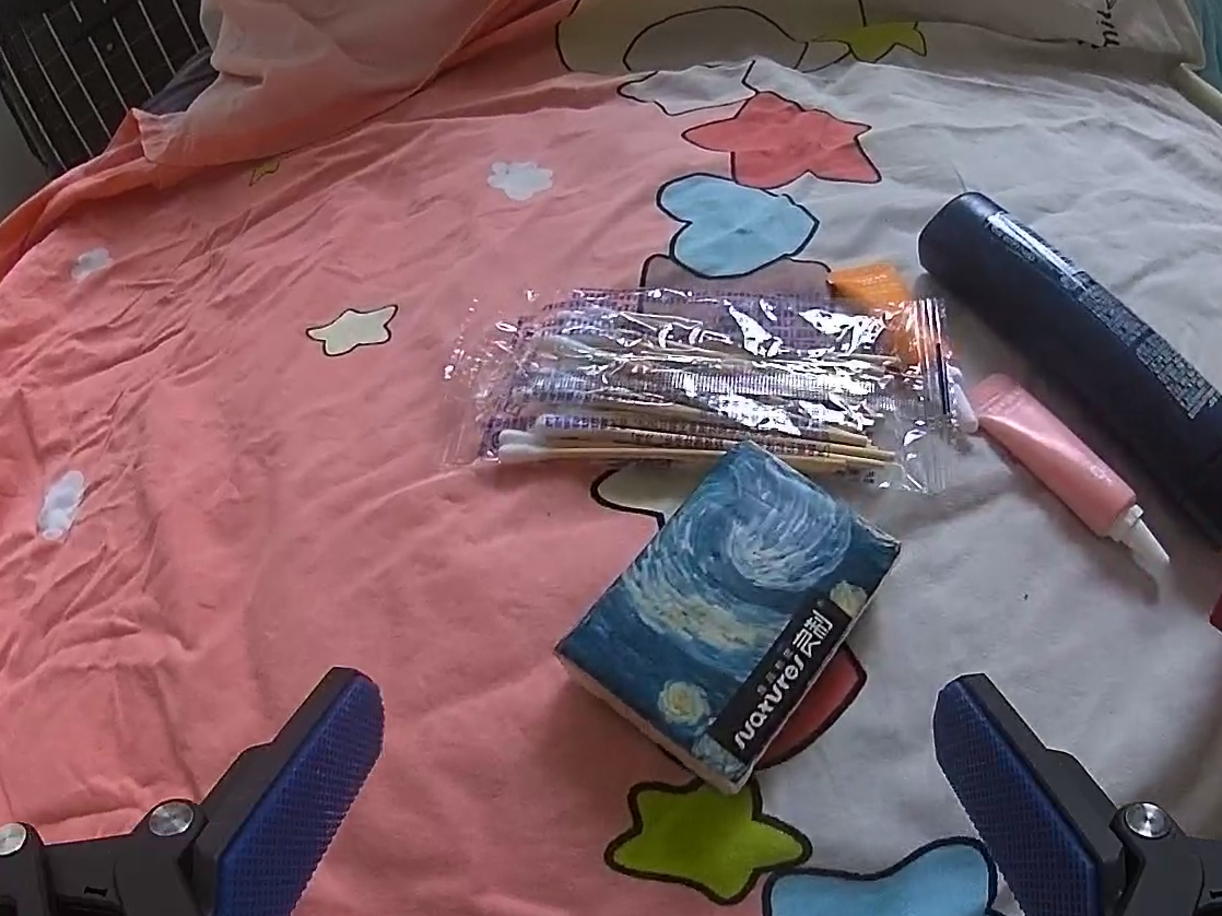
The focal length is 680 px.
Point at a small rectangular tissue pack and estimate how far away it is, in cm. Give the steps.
Pixel: (731, 618)
Edge pixels: (644, 548), (819, 675)
Size in the image = √((819 − 644)² + (675 − 548)²) = 216 px
True size ≈ 4.4 cm
Depth = focal length × true size ÷ size in the image = 680 × 4.4 ÷ 216 = 13.9 cm
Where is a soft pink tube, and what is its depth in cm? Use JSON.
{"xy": [1065, 465], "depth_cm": 15.6}
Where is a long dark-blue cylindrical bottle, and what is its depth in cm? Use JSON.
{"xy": [1097, 361], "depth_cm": 15.7}
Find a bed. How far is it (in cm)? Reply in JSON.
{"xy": [191, 448], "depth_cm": 19.5}
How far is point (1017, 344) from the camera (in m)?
0.18
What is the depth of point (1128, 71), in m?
0.31
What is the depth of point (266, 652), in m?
0.15
